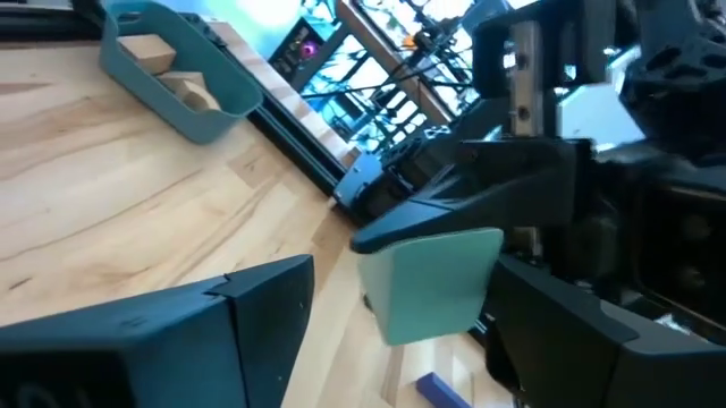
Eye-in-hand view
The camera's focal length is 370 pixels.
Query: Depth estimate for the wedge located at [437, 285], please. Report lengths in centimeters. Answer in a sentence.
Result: Relative to the camera, the wedge located at [437, 285] sits at a depth of 11.2 cm.
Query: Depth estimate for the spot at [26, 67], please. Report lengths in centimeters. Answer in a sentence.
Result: Relative to the camera, the spot at [26, 67] sits at a depth of 31.1 cm.
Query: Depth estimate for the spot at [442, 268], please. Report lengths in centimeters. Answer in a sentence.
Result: Relative to the camera, the spot at [442, 268] sits at a depth of 11.0 cm.
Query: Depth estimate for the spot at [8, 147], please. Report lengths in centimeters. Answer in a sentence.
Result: Relative to the camera, the spot at [8, 147] sits at a depth of 26.2 cm.
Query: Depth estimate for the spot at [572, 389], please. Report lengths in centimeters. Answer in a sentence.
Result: Relative to the camera, the spot at [572, 389] sits at a depth of 6.8 cm.
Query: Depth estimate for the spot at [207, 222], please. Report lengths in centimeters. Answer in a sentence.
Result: Relative to the camera, the spot at [207, 222] sits at a depth of 34.9 cm.
